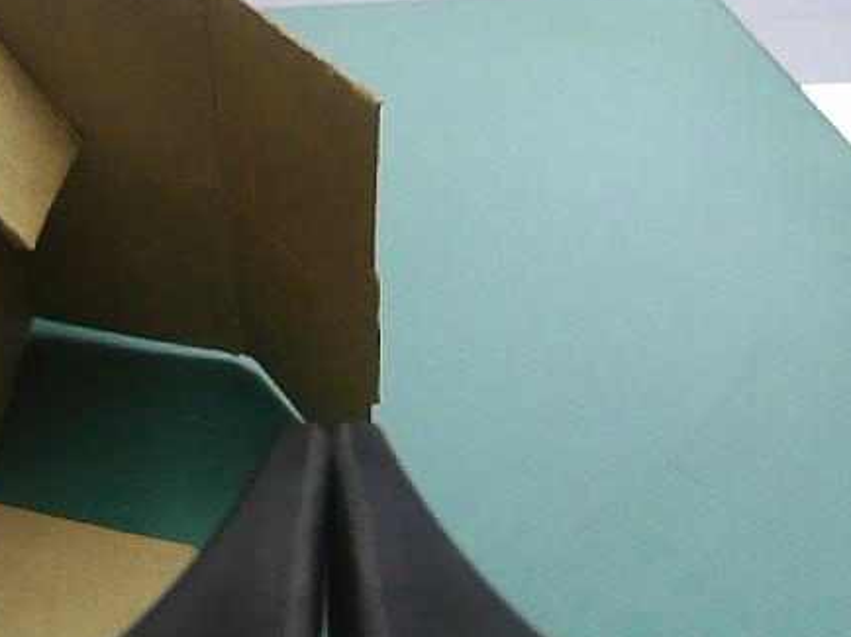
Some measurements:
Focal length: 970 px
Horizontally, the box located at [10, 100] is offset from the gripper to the left.
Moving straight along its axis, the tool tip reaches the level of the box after 212 millimetres.
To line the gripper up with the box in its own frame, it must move 2 millimetres up.
